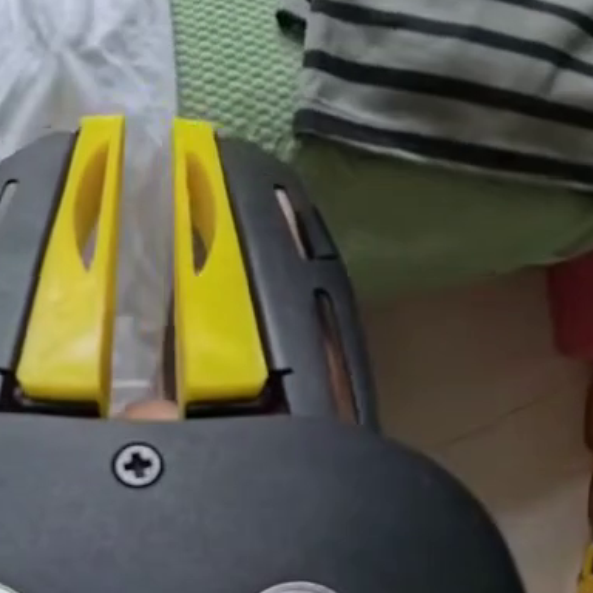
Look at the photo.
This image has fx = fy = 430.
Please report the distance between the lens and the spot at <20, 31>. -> 0.158 metres
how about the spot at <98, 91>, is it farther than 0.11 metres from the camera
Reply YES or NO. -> YES
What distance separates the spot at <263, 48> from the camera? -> 0.199 metres
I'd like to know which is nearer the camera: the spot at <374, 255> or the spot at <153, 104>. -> The spot at <153, 104>
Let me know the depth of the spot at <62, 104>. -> 0.163 metres
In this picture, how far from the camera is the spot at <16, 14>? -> 0.158 metres
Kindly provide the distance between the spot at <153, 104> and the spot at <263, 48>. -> 0.069 metres
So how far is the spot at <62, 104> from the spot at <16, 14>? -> 0.072 metres
